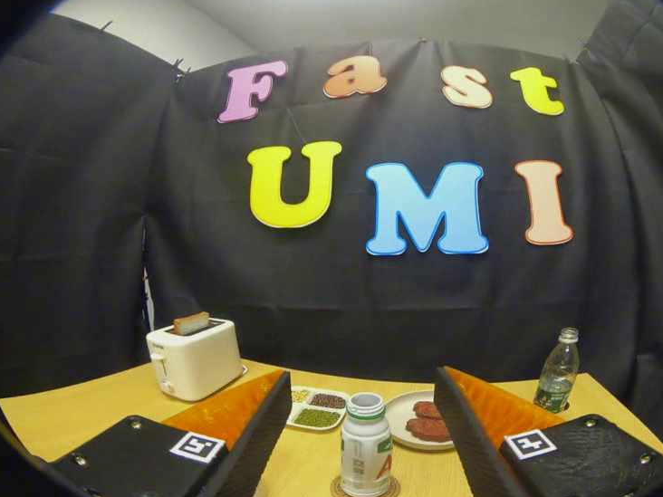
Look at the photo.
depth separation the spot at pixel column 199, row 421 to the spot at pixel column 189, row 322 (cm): 47
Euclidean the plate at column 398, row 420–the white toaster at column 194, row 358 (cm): 40
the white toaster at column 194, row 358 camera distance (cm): 49
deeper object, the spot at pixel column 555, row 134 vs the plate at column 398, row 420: spot at pixel column 555, row 134
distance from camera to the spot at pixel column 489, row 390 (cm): 10
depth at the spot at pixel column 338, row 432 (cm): 39
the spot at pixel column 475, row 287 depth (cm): 70
